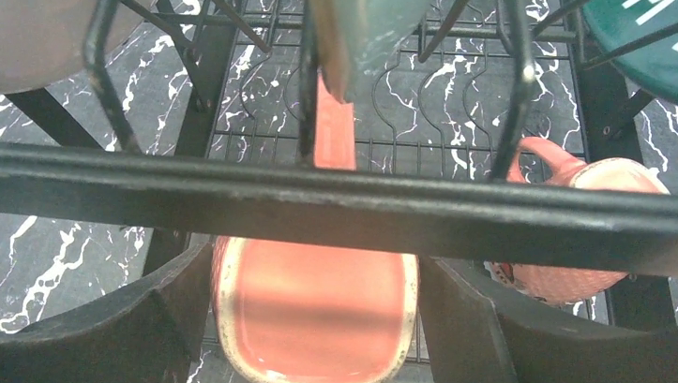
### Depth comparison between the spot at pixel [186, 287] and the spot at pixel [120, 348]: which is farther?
the spot at pixel [186, 287]

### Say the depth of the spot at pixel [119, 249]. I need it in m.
approximately 0.294 meters

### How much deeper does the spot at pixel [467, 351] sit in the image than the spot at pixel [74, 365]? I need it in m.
approximately 0.036 meters

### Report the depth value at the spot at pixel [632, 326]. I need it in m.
approximately 0.235 meters

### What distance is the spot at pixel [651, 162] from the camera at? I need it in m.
approximately 0.325 meters

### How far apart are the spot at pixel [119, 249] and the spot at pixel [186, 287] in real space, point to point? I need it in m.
approximately 0.223 meters

